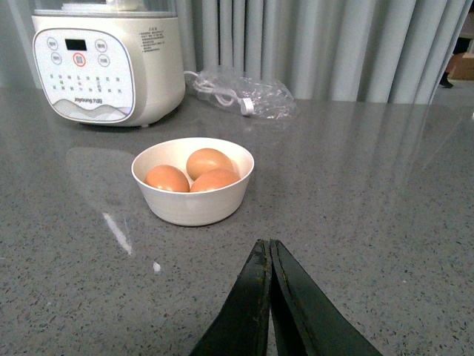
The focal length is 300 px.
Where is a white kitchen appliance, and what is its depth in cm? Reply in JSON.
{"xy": [109, 59], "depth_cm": 40.8}
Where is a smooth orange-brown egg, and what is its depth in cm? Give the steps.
Position in the image: (165, 177)
Opposite edges: (147, 173), (188, 181)
Apparent span = sqrt((188 - 147)^2 + (181 - 173)^2) = 42 px
Actual span ≈ 3.9 cm
Distance = focal length * actual span / apparent span = 300 * 3.9 / 42 = 27.9 cm
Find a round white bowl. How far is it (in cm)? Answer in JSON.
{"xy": [203, 208], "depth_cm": 25.6}
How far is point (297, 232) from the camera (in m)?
0.28
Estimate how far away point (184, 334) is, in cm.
18.7
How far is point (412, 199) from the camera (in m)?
0.33
